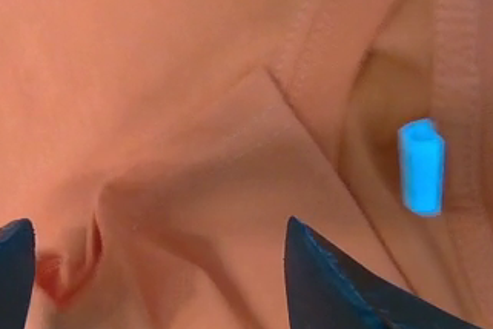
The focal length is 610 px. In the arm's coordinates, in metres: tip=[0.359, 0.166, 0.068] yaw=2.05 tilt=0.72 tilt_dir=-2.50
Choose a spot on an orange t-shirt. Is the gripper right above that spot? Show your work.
Orange t-shirt: at (151, 28)
Where the gripper would land: (185, 193)
Offset right in the image ~ -0.012 m
Offset up in the image ~ 0.053 m
Image right, in the arm's axes = (cos(yaw), sin(yaw)) = (cos(2.05), sin(2.05)) = (-0.461, 0.887)
Image up, in the arm's axes = (-sin(yaw), cos(yaw)) = (-0.887, -0.461)
Move = offset right * image right + offset up * image up = -0.012 * (-0.461, 0.887) + 0.053 * (-0.887, -0.461) = (-0.041, -0.035) m
Target = tip + move = (0.359, 0.166) + (-0.041, -0.035) = (0.318, 0.131) m
Length of the move = sqrt((-0.041)**2 + (-0.035)**2) = 0.054 m
Lined up (within 0.02 m)? 0.054 >= 0.02, so no
